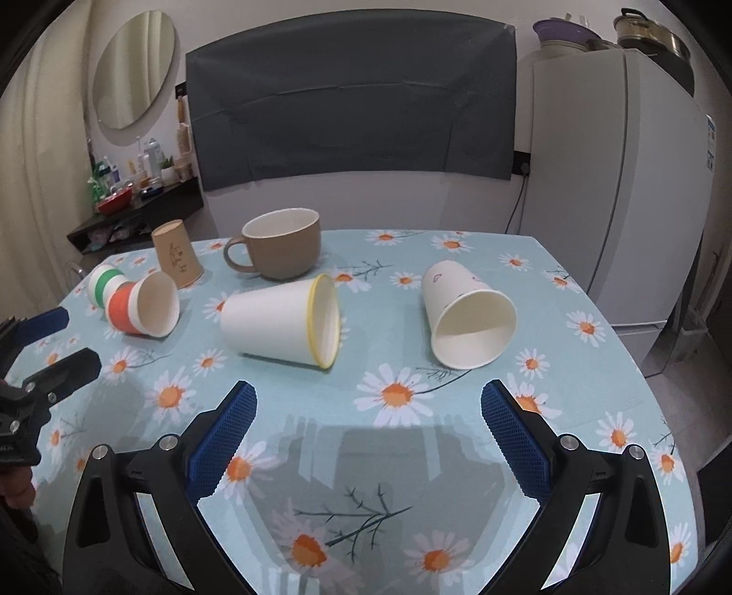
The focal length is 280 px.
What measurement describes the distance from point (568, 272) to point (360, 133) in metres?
0.762

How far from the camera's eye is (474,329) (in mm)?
228

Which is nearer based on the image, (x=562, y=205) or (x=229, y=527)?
(x=229, y=527)

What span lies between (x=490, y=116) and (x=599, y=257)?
1.875 feet

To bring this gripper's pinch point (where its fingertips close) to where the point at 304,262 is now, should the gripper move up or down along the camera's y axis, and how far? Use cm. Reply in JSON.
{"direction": "up", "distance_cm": 8.8}

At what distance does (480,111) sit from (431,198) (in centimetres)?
36.7

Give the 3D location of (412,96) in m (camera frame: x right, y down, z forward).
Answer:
(0.149, -0.655, 0.699)

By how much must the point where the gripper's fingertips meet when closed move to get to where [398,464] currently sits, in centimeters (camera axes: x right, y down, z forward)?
(2.1, 6.9, 3.5)

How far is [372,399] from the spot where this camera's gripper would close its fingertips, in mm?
87

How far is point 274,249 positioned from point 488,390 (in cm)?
27.1

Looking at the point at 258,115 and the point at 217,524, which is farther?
the point at 258,115

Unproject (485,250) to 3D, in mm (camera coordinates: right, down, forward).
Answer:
(188, -85, 406)

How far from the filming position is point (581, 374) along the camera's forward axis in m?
0.205

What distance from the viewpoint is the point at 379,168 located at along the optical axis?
856mm

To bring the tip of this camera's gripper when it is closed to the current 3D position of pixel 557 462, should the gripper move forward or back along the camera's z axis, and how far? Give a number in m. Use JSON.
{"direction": "back", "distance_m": 0.073}

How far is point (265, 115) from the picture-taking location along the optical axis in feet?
2.460

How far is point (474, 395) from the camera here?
8.04 inches

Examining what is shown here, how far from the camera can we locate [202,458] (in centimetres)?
6.3

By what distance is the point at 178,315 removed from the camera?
288 millimetres

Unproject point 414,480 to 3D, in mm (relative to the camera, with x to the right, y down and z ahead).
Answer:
(32, 113, 154)

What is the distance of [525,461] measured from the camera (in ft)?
0.222

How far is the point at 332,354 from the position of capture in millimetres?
241

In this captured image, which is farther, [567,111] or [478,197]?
[478,197]

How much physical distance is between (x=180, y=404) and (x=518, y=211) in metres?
1.102

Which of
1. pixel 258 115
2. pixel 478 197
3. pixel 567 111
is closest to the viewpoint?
pixel 567 111

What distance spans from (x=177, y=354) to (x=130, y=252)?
0.480m

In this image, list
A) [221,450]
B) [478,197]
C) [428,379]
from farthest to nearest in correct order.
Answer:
[478,197]
[428,379]
[221,450]
